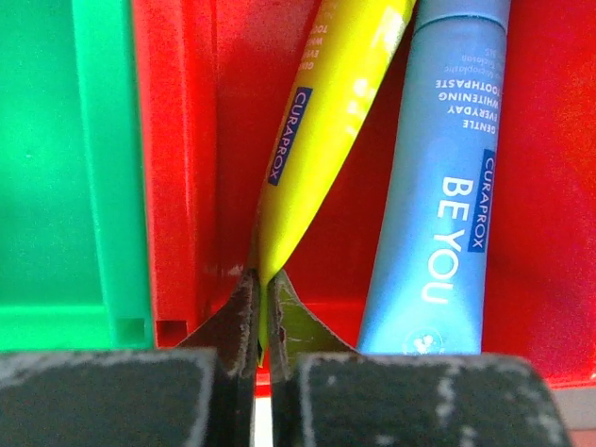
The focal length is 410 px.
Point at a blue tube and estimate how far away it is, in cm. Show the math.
Position in the image: (422, 318)
Opposite edges: (392, 173), (492, 181)
Span in pixels = √((492 − 392)² + (181 − 173)²) = 100 px
Real span ≈ 3.1 cm
Depth = focal length × real span ÷ span in pixels = 410 × 3.1 ÷ 100 = 12.7 cm
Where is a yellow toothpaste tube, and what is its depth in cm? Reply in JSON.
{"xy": [358, 25], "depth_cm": 11.9}
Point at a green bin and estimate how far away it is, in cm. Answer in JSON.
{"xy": [8, 269], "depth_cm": 16.5}
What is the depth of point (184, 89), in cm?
8.1
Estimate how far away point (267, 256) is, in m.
0.129
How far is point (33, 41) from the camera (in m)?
0.145
